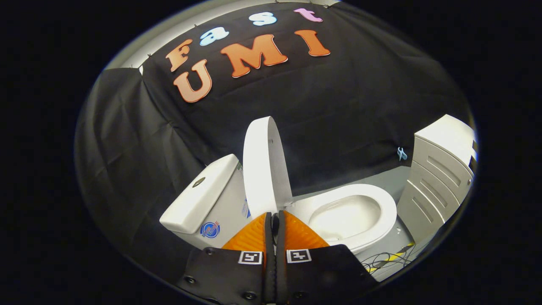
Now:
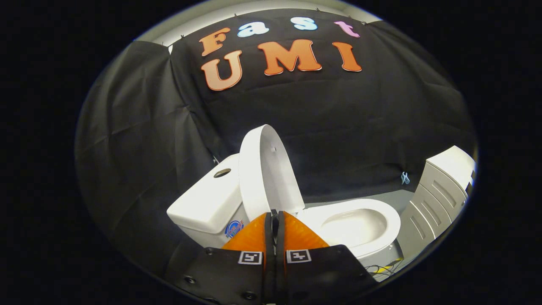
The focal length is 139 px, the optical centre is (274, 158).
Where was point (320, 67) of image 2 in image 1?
[286, 58]
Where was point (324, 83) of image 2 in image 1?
[294, 73]
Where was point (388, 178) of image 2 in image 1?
[383, 157]
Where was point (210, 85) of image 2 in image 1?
[185, 98]
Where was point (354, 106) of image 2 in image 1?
[329, 90]
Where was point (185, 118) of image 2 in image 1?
[170, 134]
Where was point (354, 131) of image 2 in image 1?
[336, 115]
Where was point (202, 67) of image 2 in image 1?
[174, 82]
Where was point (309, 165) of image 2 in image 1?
[299, 157]
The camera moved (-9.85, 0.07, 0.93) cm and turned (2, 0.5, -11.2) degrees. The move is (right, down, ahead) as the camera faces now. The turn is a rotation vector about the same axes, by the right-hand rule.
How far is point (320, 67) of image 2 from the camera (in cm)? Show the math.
In image 1: (286, 58)
Lens distortion: too large to triangulate
Depth ≈ 70.2 cm
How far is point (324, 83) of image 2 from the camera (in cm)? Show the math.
In image 1: (294, 73)
Lens distortion: too large to triangulate
Depth ≈ 75.3 cm
